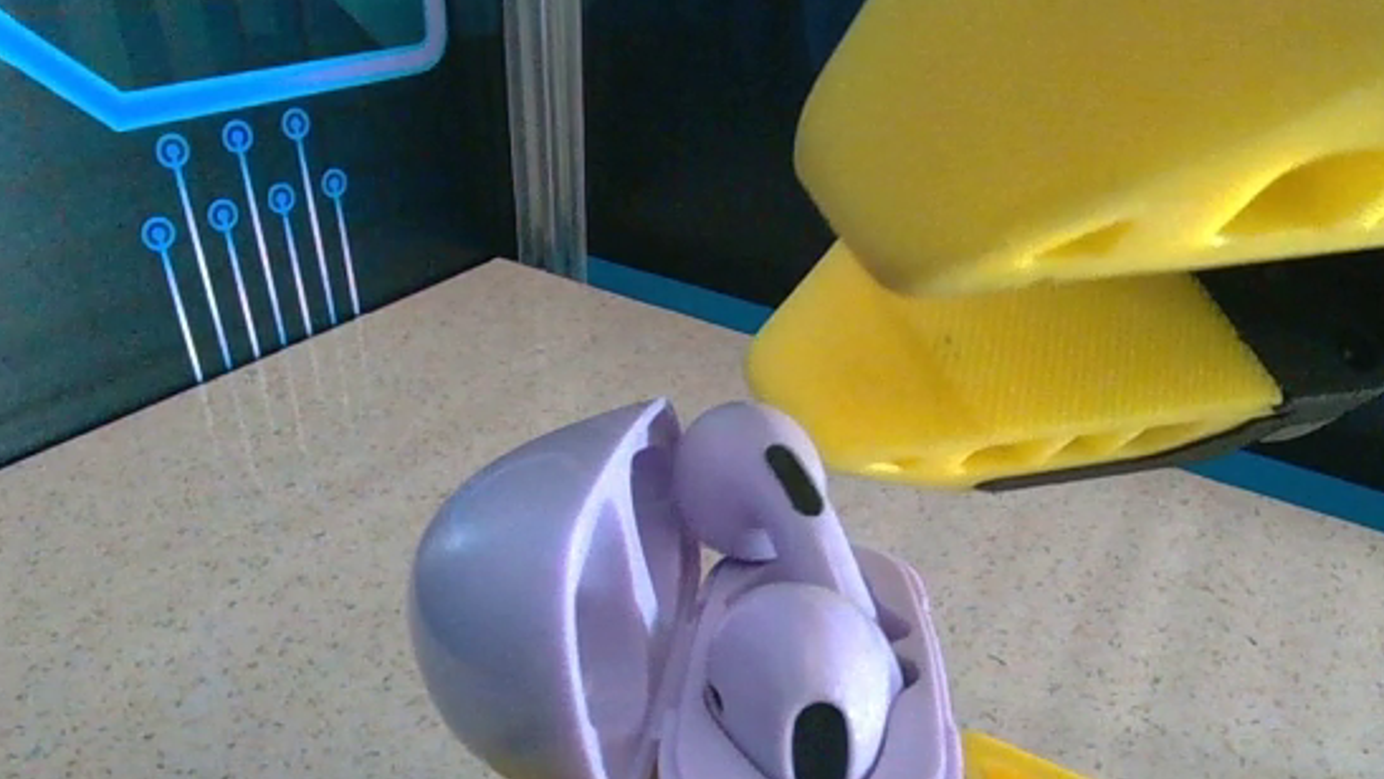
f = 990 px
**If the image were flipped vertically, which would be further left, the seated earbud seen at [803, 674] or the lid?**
The lid.

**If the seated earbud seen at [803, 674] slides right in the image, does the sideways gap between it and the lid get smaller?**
No.

